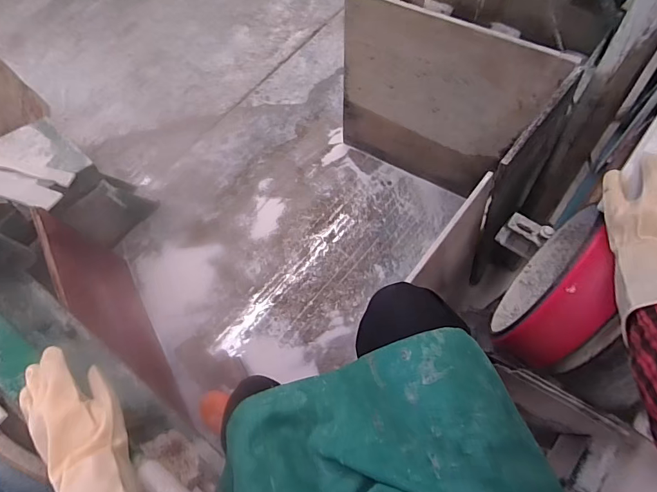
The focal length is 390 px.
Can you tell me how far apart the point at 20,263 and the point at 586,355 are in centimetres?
101.0

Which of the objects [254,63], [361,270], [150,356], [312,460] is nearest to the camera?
[312,460]

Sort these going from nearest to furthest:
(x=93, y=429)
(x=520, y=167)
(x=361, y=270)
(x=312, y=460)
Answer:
(x=93, y=429), (x=312, y=460), (x=520, y=167), (x=361, y=270)

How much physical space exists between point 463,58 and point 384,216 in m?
0.568

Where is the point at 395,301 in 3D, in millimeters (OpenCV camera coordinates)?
(93, 76, 537)

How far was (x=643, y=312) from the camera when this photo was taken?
1.296ft

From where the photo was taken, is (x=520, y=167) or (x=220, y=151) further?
(x=220, y=151)

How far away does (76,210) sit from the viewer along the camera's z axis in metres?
1.098

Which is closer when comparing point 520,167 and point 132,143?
point 520,167

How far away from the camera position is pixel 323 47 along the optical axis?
1675 mm

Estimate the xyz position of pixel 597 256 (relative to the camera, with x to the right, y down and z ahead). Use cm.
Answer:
(34.9, 1.4, 51.0)

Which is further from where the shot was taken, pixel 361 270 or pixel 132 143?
pixel 132 143

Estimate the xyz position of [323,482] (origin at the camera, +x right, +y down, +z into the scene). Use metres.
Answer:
(-0.007, 0.319, 0.519)

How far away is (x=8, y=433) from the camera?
1.589 ft

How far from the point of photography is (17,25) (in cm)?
171.8

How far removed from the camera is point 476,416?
0.439m

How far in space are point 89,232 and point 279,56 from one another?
1025mm

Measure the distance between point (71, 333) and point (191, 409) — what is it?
0.538 m

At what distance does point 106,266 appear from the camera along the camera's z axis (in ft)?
3.670

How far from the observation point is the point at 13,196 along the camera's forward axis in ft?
3.254

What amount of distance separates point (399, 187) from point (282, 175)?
1.409 ft

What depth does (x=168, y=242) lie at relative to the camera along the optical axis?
53.01 inches

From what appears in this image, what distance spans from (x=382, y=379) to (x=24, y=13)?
2.256 meters
